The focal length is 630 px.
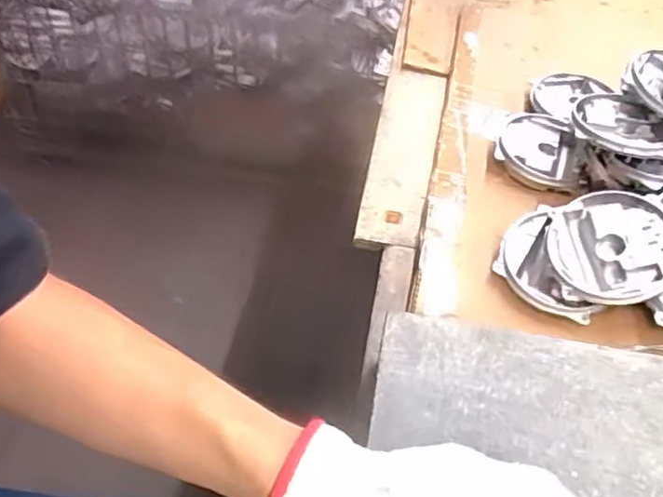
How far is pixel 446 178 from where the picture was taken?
678mm

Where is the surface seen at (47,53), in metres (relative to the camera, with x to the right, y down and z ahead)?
(-0.654, -0.449, 1.473)

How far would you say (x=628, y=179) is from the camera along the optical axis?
0.603m

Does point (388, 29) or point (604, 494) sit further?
point (388, 29)

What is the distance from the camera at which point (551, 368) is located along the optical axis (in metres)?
0.441

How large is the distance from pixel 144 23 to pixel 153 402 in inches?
54.49

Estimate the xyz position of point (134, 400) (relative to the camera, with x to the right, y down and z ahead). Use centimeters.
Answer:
(-9.8, 7.6, 31.8)

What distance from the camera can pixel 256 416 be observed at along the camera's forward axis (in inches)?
12.78

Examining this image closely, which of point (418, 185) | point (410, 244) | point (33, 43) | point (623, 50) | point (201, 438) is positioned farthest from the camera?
point (33, 43)

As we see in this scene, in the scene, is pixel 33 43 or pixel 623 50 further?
pixel 33 43

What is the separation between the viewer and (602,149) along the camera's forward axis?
61.9cm

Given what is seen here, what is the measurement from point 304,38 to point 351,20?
12.5 centimetres

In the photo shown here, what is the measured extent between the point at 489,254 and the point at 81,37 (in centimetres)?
131.4

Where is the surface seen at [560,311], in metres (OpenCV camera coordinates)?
(0.200, 0.055, 0.544)

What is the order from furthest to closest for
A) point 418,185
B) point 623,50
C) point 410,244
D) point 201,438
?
point 623,50
point 418,185
point 410,244
point 201,438

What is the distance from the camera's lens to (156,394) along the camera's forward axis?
320 mm

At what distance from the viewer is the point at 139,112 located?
1.597 metres

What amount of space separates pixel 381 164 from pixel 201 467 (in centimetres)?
45.2

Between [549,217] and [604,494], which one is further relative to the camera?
[549,217]

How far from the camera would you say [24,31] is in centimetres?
144.6

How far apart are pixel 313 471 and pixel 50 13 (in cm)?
157.5

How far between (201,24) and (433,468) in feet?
4.513

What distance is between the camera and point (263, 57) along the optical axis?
146.2 centimetres
